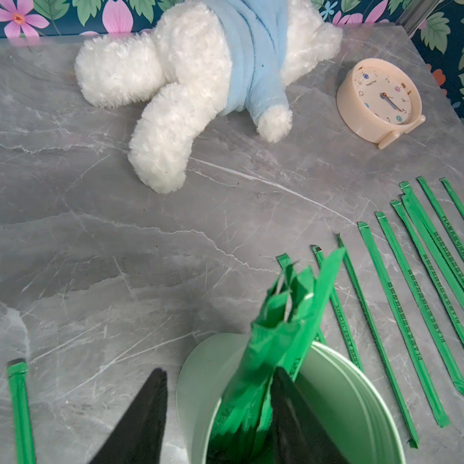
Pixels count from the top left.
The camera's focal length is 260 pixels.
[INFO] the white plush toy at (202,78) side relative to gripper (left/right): left
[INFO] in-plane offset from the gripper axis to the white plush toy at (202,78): 2.1 cm to the left, 10.1 cm up
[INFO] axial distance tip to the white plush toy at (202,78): 24.2 cm
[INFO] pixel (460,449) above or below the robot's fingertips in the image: below
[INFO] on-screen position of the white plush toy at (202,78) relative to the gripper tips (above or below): above
